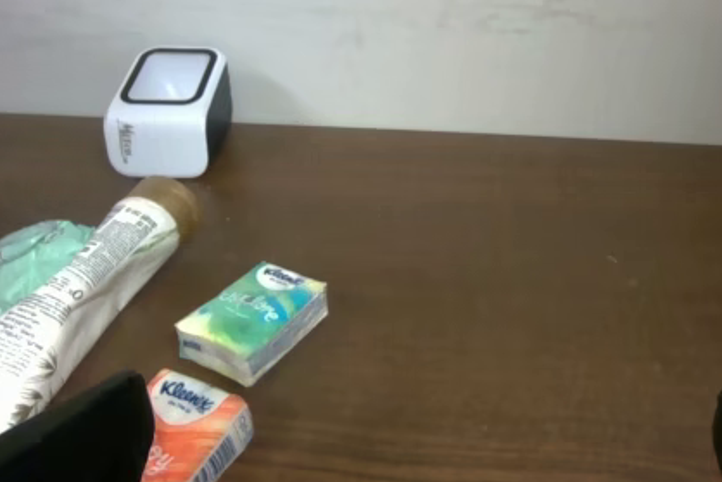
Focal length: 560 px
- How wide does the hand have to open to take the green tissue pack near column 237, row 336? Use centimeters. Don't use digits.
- Seven centimetres.
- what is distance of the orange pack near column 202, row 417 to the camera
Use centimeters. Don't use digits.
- Twenty-six centimetres.
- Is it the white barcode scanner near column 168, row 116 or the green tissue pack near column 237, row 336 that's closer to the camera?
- The green tissue pack.
